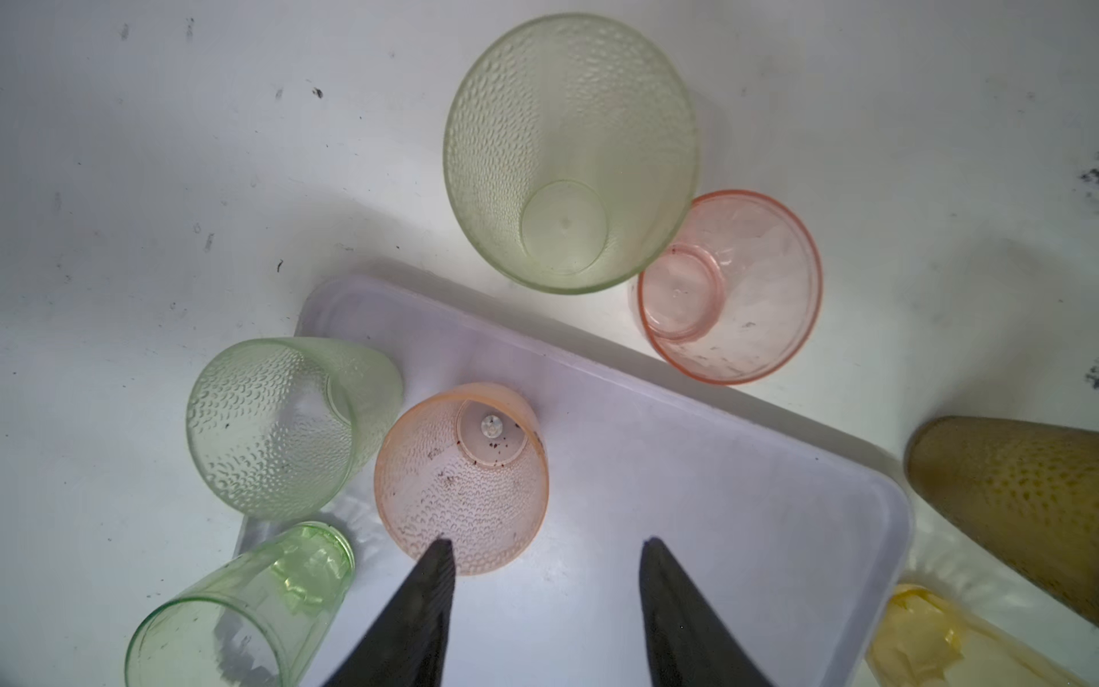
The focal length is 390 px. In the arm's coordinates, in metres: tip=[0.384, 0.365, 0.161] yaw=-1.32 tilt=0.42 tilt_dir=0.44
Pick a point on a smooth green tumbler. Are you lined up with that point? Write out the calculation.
Smooth green tumbler: pixel (303, 564)
Where the gripper would land: (563, 412)
Offset right in the picture ≈ -0.139 m
Offset up in the picture ≈ -0.072 m
Picture right, in the arm's axes = (cos(yaw), sin(yaw)) = (cos(-1.32), sin(-1.32)) = (0.248, -0.969)
Picture up, in the arm's axes = (-sin(yaw), cos(yaw)) = (0.969, 0.248)
Move = offset right × picture right + offset up × picture up = -0.139 × (0.248, -0.969) + (-0.072) × (0.969, 0.248) = (-0.104, 0.117) m
New position = tip + move = (0.384, 0.365) + (-0.104, 0.117) = (0.280, 0.482) m
Length of the move = √((-0.104)² + 0.117²) = 0.157 m
Lined up (within 0.02 m)? 0.157 ≥ 0.02, so no
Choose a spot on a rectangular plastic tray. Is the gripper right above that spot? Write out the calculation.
Rectangular plastic tray: pixel (784, 525)
Where the gripper would land: (563, 412)
Offset right in the picture ≈ 0.137 m
Offset up in the picture ≈ -0.066 m
Picture right, in the arm's axes = (cos(yaw), sin(yaw)) = (cos(-1.32), sin(-1.32)) = (0.248, -0.969)
Picture up, in the arm's axes = (-sin(yaw), cos(yaw)) = (0.969, 0.248)
Move = offset right × picture right + offset up × picture up = 0.137 × (0.248, -0.969) + (-0.066) × (0.969, 0.248) = (-0.030, -0.149) m
New position = tip + move = (0.384, 0.365) + (-0.030, -0.149) = (0.354, 0.216) m
Length of the move = √((-0.030)² + (-0.149)²) = 0.152 m
Lined up (within 0.02 m)? 0.152 ≥ 0.02, so no
